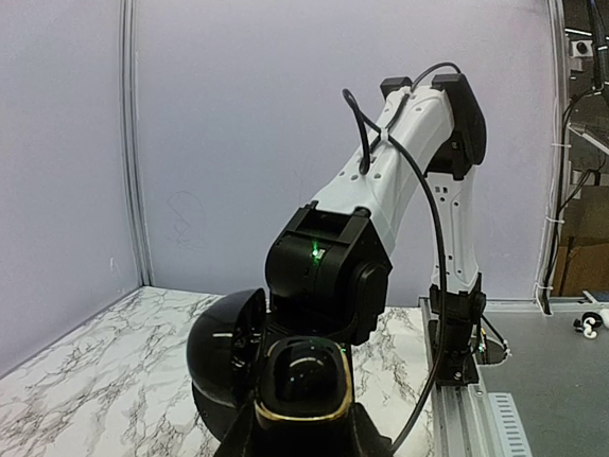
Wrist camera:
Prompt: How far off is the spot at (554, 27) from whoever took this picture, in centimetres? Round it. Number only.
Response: 55

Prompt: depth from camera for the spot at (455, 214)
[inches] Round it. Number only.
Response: 17

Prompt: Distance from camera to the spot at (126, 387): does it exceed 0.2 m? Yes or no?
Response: Yes.

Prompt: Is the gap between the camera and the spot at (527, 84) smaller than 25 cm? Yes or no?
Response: No.

